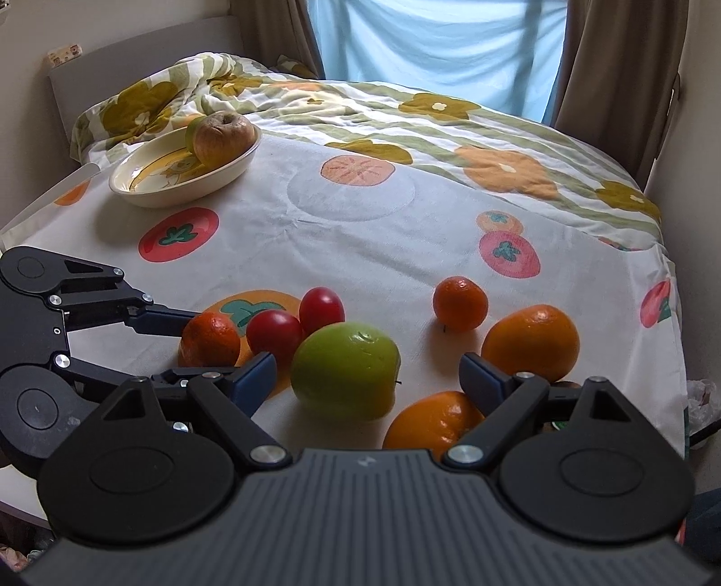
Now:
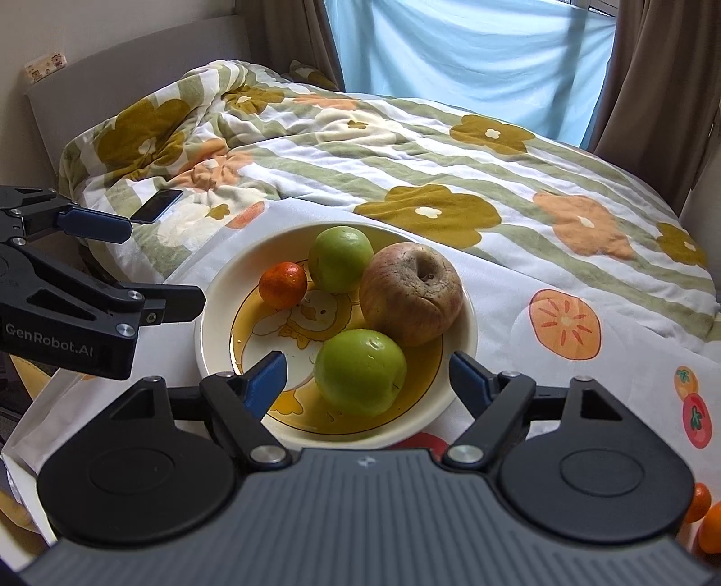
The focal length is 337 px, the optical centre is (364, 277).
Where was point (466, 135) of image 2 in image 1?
[414, 108]
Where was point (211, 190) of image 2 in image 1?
hidden
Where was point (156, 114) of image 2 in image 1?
[149, 93]
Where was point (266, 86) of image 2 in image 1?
[249, 75]
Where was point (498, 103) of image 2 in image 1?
[461, 86]
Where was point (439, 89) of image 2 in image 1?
[407, 76]
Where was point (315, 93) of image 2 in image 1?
[290, 80]
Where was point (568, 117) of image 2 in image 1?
[529, 97]
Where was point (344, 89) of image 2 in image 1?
[323, 78]
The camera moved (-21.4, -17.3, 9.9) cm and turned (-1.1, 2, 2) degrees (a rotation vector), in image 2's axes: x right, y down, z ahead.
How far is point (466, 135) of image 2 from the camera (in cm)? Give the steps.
In image 1: (414, 108)
Lens distortion: too large to triangulate
Depth by eye ≈ 98.0 cm
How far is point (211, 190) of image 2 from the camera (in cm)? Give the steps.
In image 1: hidden, so can't triangulate
Depth by eye ≈ 74.7 cm
